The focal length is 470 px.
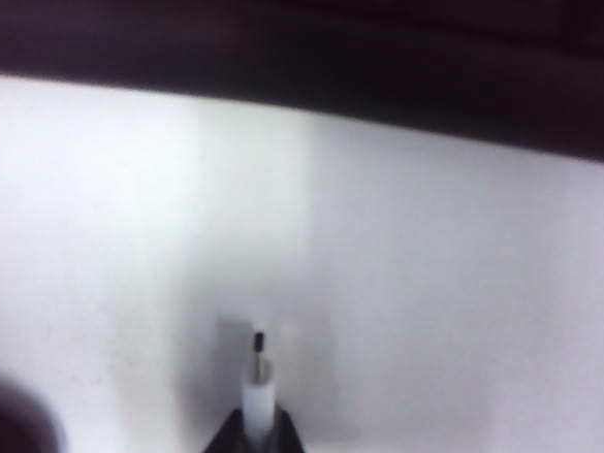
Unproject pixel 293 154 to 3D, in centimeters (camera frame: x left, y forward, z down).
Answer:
(0.2, 9.1, -1.4)

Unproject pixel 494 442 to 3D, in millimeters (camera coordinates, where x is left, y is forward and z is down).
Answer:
(-42, 101, 47)

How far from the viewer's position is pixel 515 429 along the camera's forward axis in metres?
0.100

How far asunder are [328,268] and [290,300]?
0.011m

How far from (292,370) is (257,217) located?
35mm

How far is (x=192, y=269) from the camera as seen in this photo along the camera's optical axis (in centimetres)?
9.9

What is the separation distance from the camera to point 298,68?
62 millimetres

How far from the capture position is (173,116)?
9.2 cm

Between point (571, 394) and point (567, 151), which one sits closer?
point (567, 151)

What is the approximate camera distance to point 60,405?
0.363 ft

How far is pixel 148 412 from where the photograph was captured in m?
0.109

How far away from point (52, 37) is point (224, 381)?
7.4cm

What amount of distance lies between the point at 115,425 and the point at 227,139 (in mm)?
73

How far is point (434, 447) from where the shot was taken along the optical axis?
4.06 inches

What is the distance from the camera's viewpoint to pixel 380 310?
0.317 ft

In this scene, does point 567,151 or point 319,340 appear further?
point 319,340

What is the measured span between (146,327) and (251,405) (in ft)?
0.099

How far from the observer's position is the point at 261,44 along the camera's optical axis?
61mm

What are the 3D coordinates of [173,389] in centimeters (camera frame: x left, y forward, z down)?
(2.9, 10.6, 3.7)

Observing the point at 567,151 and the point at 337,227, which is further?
the point at 337,227
